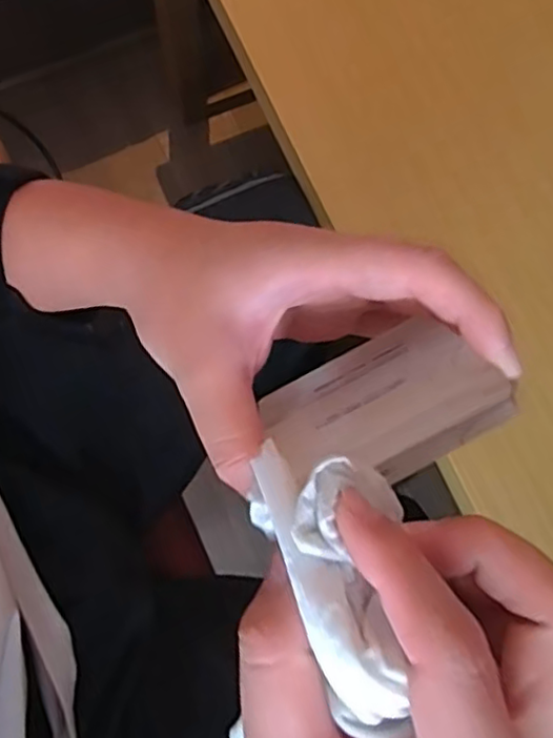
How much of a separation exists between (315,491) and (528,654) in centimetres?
6.4

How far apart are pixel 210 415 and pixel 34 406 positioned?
9.57 inches

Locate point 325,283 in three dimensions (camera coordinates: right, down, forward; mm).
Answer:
(16, -31, 224)

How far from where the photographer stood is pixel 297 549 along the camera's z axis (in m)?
0.186

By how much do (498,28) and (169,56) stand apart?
588 millimetres

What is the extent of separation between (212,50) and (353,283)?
2.915ft

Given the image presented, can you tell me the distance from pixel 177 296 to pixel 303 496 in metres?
0.090

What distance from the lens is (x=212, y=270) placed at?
0.773 feet

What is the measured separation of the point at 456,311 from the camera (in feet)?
0.674

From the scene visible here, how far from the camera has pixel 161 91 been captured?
1026 millimetres

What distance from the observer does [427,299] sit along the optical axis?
20.8 cm

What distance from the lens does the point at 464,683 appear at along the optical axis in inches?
6.56

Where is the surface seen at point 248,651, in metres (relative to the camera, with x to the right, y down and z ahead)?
(-0.008, 0.070, 0.188)

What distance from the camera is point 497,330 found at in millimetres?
203

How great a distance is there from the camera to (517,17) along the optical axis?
546 millimetres

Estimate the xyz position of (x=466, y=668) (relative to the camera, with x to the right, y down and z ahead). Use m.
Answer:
(0.042, 0.064, 0.167)

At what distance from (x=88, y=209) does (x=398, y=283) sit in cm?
13.9

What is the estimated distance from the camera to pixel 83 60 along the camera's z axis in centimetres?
100.0
